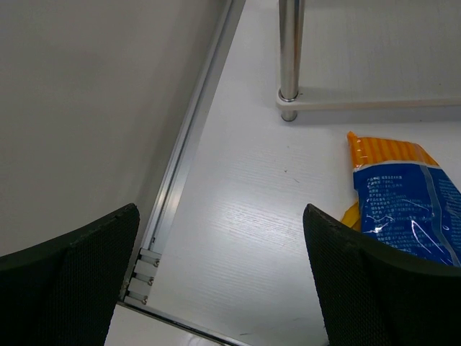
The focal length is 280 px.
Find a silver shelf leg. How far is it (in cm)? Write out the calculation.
Position in the image: (289, 50)
Edges: (280, 51), (300, 51)
Apparent size = 300 - 280 = 20 px
True size ≈ 2.3 cm
Distance from the camera = focal length × true size / apparent size = 280 × 2.3 / 20 = 32.2 cm
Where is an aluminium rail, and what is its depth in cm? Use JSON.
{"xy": [187, 144], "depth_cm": 49.8}
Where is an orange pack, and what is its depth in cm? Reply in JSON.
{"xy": [403, 209], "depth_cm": 34.6}
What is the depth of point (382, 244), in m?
0.089
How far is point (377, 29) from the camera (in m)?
0.415
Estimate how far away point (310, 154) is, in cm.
45.0
